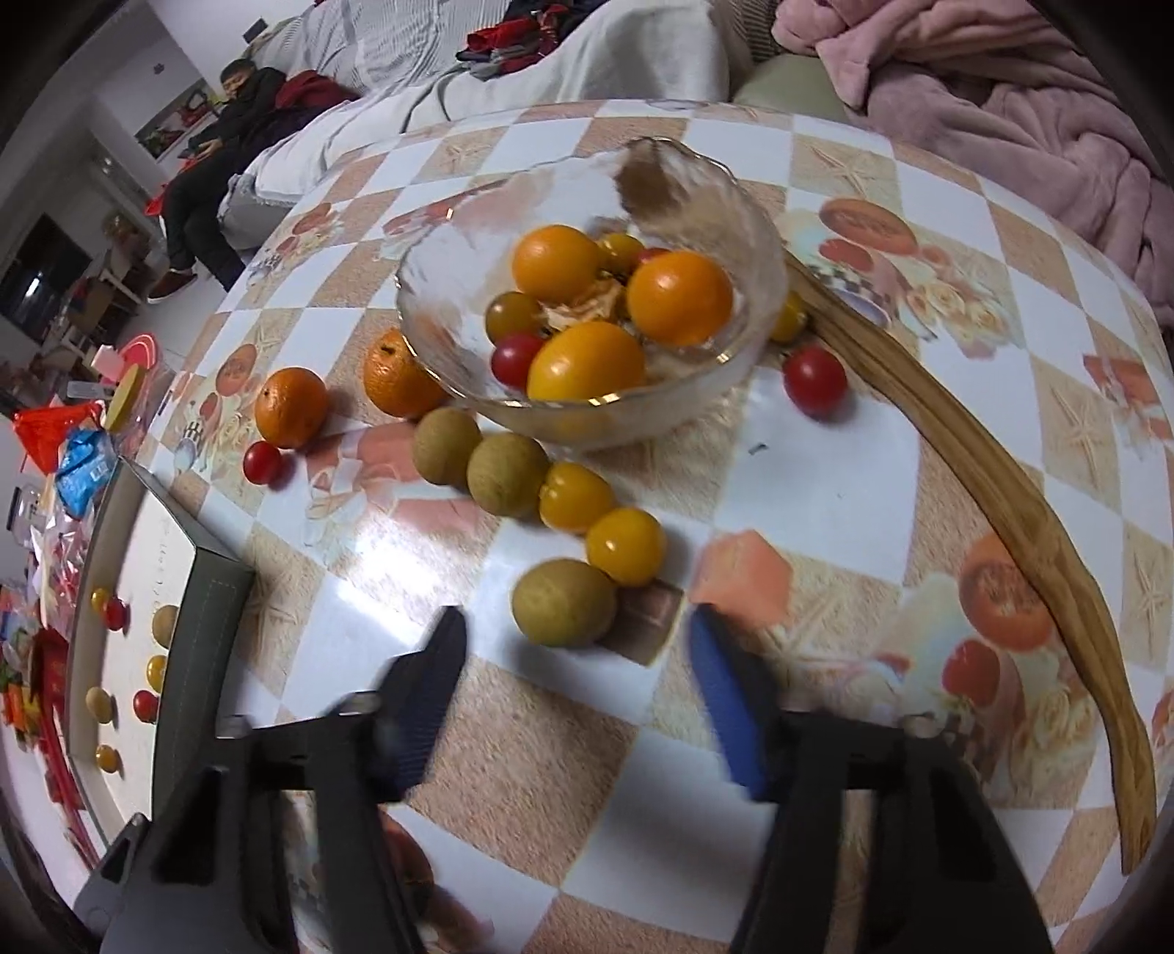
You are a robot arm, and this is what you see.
If a box is put right beside the yellow tomato at 625,541 on its right-hand side in the picture, is it horizontally closer to the red tomato at 813,372 than the yellow tomato at 625,541 is? yes
If you numbered the red tomato at 813,372 and the yellow tomato at 625,541 from right to left, which would get number 1: the red tomato at 813,372 or the yellow tomato at 625,541? the red tomato
